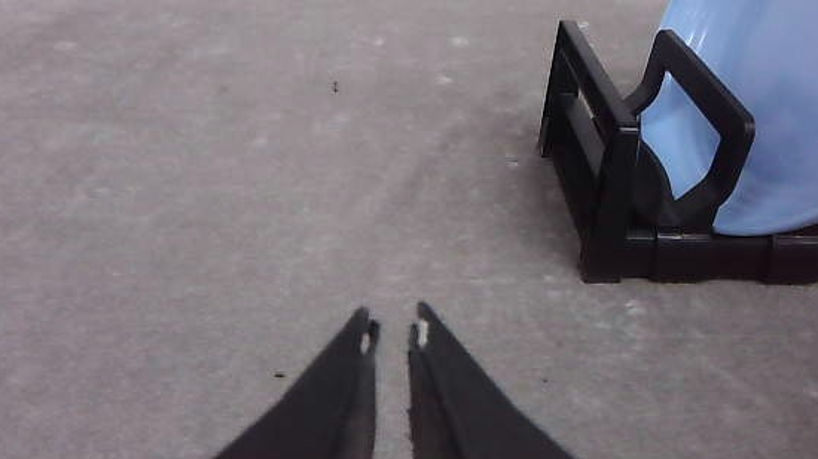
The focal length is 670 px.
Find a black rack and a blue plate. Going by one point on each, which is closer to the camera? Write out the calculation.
Black rack: at (637, 232), depth ≈ 30.3 cm
Blue plate: at (759, 3), depth ≈ 35.7 cm
Comparison: 30.3 < 35.7
Closer: black rack
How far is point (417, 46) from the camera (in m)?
0.536
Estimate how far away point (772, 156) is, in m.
0.315
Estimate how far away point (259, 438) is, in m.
0.081
